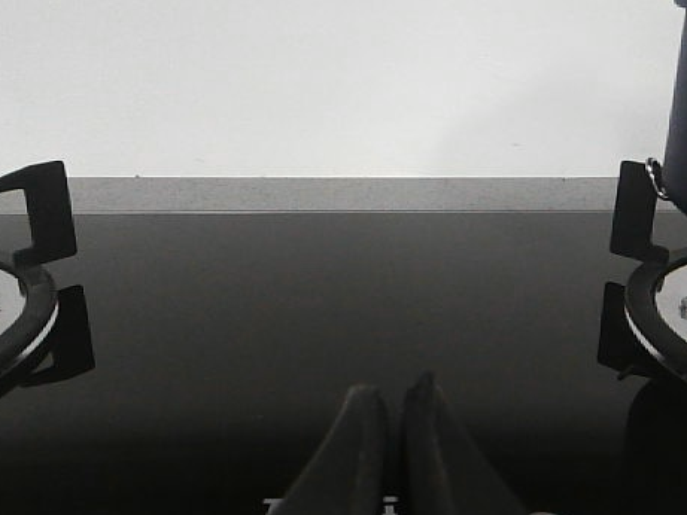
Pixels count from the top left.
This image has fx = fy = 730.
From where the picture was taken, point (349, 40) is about 20.4in away.
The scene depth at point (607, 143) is 21.3in.
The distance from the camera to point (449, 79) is 20.8in.
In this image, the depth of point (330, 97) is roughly 21.1in.
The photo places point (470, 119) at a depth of 21.2in.
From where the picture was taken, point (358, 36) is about 20.4in away.
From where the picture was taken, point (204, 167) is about 22.0in away.
